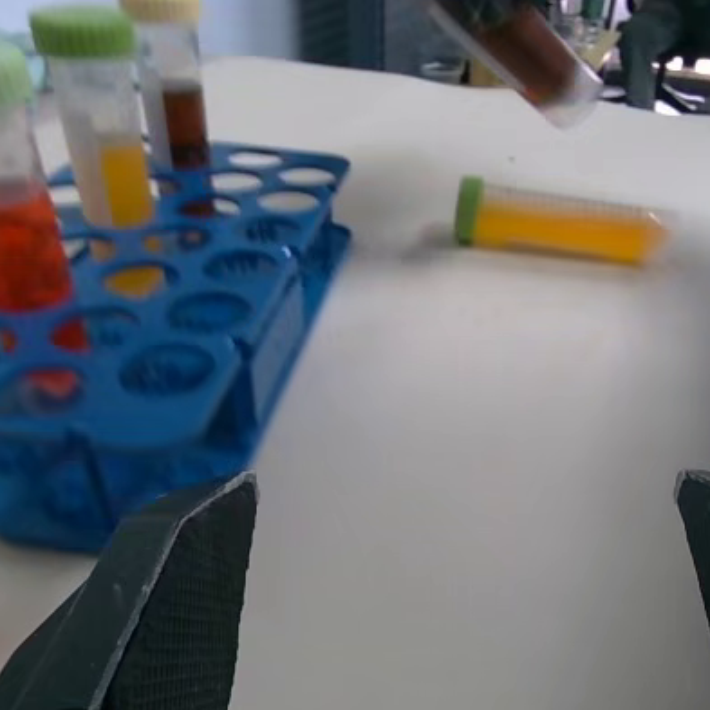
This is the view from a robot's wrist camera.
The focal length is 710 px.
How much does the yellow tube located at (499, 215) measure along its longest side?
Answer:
close to 11.4 centimetres
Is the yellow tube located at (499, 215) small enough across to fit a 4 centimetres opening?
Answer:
yes
